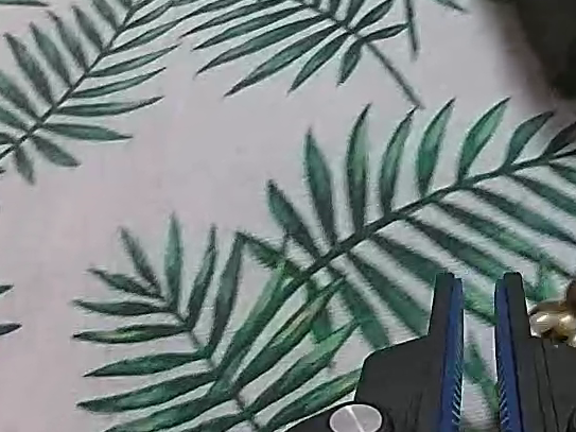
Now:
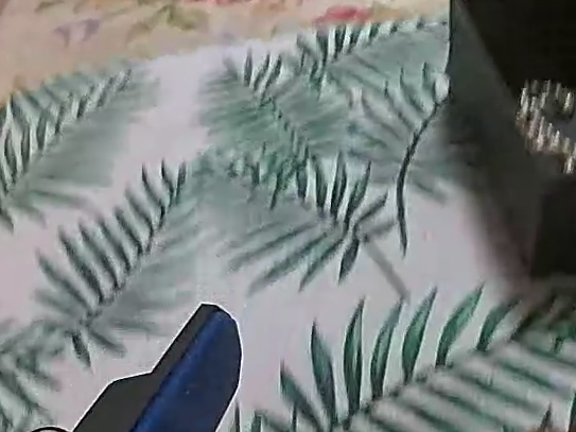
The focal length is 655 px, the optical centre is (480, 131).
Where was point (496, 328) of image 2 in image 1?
[524, 146]
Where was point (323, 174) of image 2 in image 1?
out of view
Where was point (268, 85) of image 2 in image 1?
out of view
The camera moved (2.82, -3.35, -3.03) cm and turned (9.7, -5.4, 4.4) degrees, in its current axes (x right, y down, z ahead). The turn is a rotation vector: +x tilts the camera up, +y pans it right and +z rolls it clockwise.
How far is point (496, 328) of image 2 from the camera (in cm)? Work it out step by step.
Match in image 1: (524, 146)
Lens distortion: too large to triangulate
Estimated depth ≈ 22.5 cm
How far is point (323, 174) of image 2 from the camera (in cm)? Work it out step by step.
Match in image 1: out of view, so can't triangulate
Estimated depth ≈ 28.4 cm
